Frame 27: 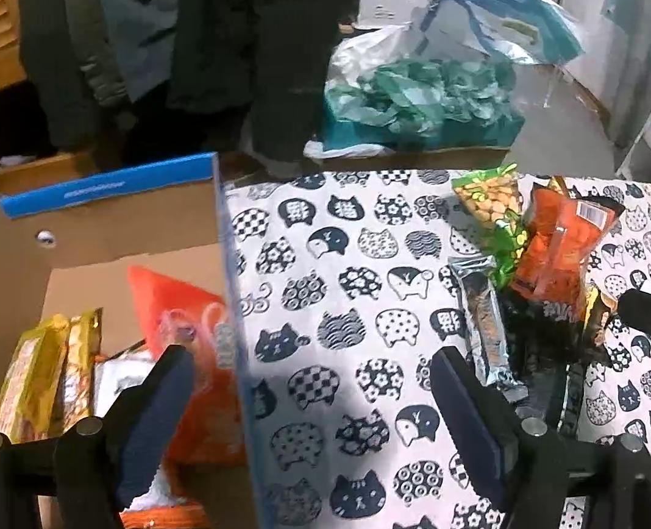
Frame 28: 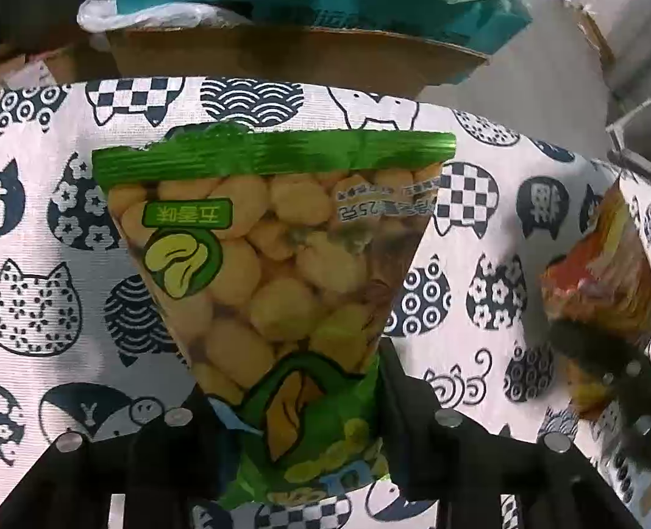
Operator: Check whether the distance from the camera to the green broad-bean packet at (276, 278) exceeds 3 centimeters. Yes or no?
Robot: yes
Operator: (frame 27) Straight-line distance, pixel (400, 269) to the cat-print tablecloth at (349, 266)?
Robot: Estimated: 5.2 centimeters.
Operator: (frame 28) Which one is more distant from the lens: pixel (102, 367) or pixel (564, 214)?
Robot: Pixel (564, 214) is further away.
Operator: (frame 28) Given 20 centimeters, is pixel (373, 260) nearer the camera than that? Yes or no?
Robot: yes
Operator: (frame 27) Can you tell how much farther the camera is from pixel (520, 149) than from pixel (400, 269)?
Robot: Depth difference is 72.9 centimeters.
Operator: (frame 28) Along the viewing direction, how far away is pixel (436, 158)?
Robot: Its depth is about 7.0 centimeters.
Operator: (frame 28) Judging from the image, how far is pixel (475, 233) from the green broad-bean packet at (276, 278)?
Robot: About 12.2 centimeters.
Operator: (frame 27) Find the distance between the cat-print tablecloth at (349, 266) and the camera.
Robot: I'd estimate 33.7 centimeters.
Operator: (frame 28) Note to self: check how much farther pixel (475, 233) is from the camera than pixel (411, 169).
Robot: Pixel (475, 233) sits 9.3 centimeters further back.
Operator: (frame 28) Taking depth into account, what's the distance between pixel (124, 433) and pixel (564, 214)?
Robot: They're about 23.1 centimeters apart.
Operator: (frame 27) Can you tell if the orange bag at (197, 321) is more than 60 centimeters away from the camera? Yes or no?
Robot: no
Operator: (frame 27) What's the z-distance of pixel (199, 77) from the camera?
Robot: 51.3 centimeters or so.
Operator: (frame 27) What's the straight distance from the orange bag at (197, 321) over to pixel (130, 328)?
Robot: Best guess: 9.6 centimeters.
